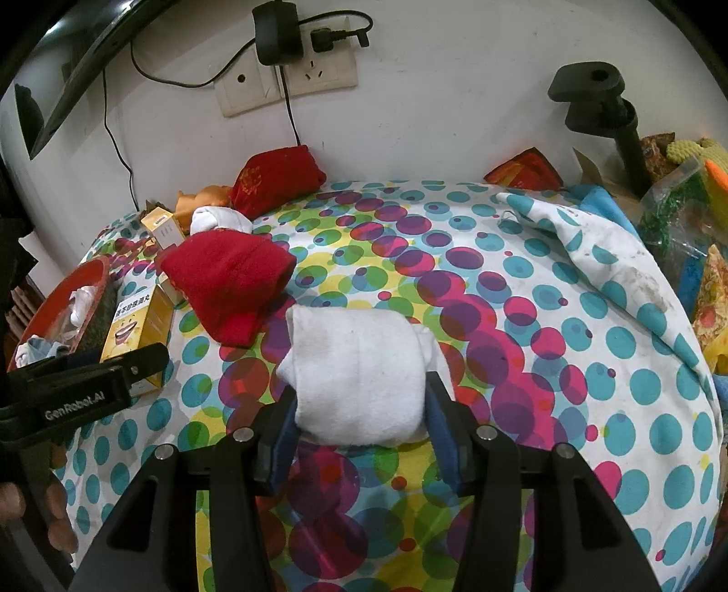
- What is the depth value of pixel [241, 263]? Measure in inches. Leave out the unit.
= 6.0
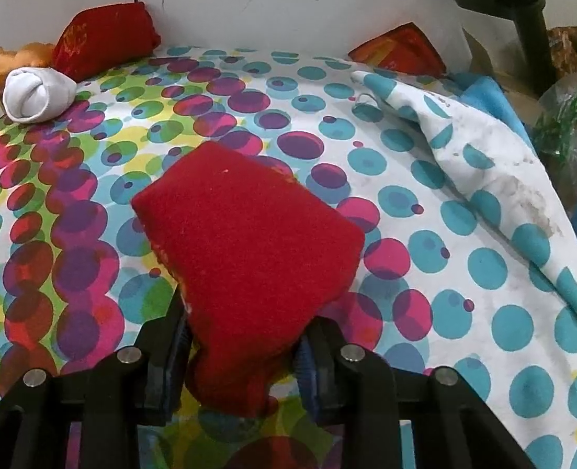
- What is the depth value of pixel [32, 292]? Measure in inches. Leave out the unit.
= 4.6
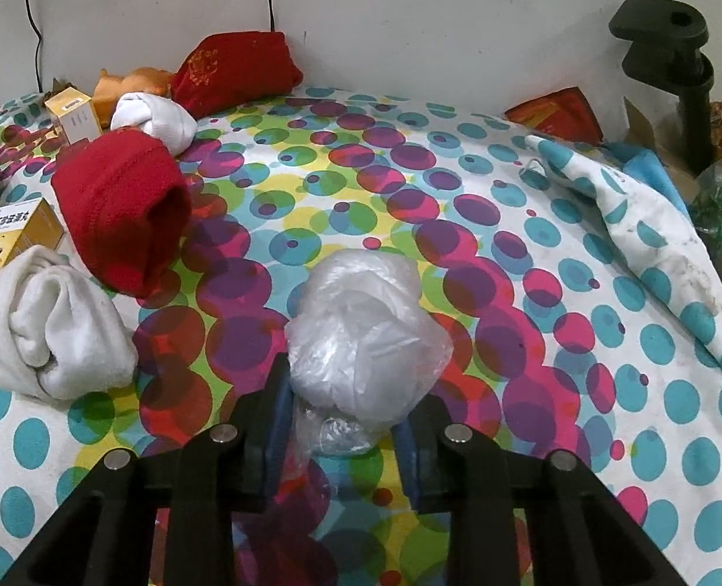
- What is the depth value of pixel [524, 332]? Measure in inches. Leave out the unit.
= 5.6
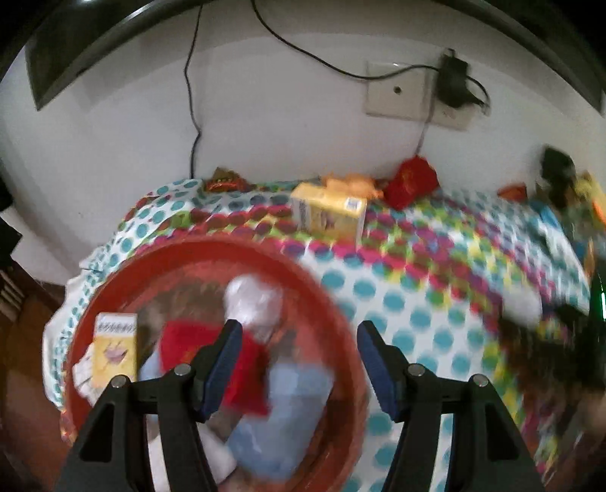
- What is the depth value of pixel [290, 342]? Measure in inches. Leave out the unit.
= 8.1
